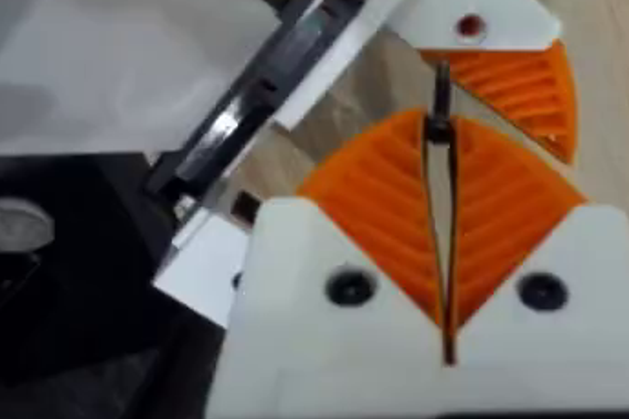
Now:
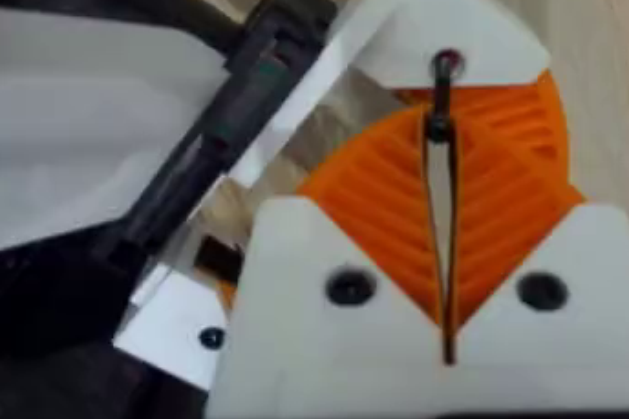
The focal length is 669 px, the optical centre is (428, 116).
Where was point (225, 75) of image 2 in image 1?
[277, 23]
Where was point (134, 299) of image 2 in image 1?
[175, 241]
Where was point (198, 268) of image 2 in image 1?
[234, 215]
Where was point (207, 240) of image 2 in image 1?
[242, 195]
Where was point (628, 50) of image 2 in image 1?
[628, 57]
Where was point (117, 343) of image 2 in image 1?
[156, 283]
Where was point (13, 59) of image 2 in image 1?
out of view
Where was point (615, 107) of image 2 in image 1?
[616, 112]
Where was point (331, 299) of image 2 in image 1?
on the gripper
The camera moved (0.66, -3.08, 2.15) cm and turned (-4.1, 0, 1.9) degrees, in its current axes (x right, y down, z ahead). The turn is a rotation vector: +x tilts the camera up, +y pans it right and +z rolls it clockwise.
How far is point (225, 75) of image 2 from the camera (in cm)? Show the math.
Same point in image 1: (277, 23)
Lens distortion: small
With the camera's turn undone = (277, 23) rotated by (4.1, 0, -1.9) degrees = (271, -21)
Parallax in y = -21 − 75 = -96 px
Pixels from centre = -21 − 116 = -137 px
Depth = (focal length × move down − pixels from centre × move ahead) ÷ parallax = (669 × (-3.08) − (-137) × 2.15) ÷ (-96) = (-2060.52 − (-294.55)) ÷ (-96) = -1765.97 ÷ (-96) = 18.4 cm
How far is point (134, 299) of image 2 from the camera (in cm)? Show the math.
Same point in image 1: (175, 241)
Lens distortion: small
With the camera's turn undone = (175, 241) rotated by (4.1, 0, -1.9) degrees = (181, 200)
Parallax in y = 200 − 299 = -99 px
Pixels from centre = 200 − 116 = 84 px
Depth = (focal length × move down − pixels from centre × move ahead) ÷ parallax = (669 × (-3.08) − 84 × 2.15) ÷ (-99) = (-2060.52 − 180.6) ÷ (-99) = -2241.12 ÷ (-99) = 22.6 cm
